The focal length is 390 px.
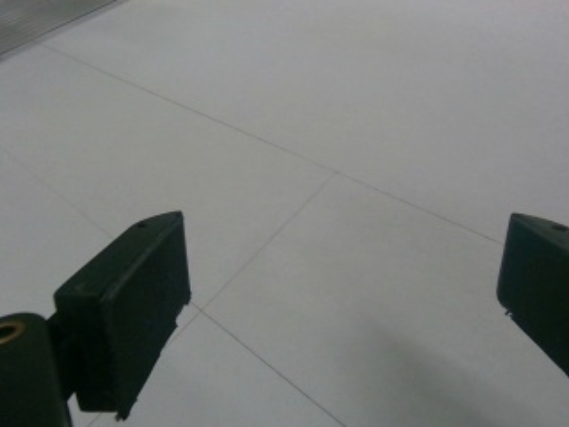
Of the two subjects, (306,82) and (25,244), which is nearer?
(25,244)

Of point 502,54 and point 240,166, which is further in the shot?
point 502,54

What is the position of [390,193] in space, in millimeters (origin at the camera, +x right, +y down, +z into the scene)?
(50, -10, 180)

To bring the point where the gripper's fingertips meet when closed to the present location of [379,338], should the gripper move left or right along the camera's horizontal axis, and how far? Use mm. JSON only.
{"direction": "right", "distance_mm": 19}

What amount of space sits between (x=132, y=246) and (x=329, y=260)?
0.321 feet

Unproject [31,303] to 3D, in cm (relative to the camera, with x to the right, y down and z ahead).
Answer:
(-10.9, 3.9, 17.2)

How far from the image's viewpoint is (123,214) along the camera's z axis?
199mm

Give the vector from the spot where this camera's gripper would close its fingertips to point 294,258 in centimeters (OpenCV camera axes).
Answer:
(-1.1, 1.1, 5.3)

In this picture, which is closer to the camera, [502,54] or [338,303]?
[338,303]

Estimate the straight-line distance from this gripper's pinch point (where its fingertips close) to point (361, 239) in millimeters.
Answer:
57

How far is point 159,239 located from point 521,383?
0.119 m

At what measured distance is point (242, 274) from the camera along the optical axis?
6.44 inches

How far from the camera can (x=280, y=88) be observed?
254 millimetres

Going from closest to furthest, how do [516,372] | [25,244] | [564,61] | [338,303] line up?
[516,372] → [338,303] → [25,244] → [564,61]

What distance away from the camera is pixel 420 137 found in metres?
0.202

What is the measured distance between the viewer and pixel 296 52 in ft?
0.928

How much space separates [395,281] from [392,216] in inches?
1.33

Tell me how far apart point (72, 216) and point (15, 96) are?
0.525ft

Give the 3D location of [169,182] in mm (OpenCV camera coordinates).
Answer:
(-61, -17, 209)

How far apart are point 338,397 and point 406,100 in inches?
6.75

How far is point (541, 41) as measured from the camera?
0.247 metres

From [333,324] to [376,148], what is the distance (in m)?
0.101

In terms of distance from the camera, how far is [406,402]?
12.1 centimetres

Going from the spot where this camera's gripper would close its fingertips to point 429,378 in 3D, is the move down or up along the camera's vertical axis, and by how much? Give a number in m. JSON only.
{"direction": "down", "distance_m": 0.046}

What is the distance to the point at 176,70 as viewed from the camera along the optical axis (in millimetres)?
292

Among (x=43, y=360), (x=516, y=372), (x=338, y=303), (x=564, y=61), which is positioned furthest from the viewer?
(x=564, y=61)

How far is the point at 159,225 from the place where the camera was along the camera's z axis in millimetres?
88
